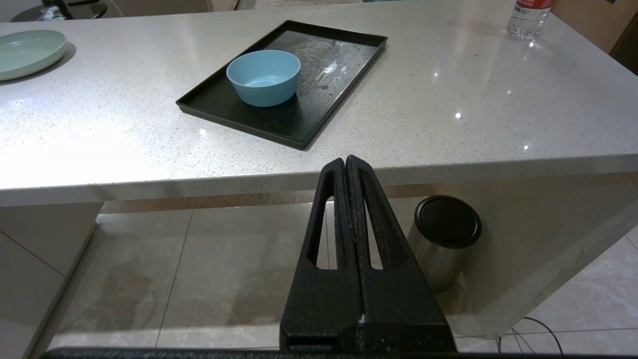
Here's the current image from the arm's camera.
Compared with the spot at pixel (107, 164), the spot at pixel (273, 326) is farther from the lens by 0.661 m.
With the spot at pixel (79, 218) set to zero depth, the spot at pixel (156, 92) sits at -0.671 m.
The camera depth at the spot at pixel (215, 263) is 1.281 m.
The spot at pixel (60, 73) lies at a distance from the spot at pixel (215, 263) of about 0.851 m.
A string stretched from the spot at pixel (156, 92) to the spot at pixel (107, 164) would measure 0.182 m.
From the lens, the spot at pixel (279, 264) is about 1.276 m away.
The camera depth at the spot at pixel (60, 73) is 0.629 m.
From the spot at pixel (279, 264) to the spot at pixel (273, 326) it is 0.239 m.
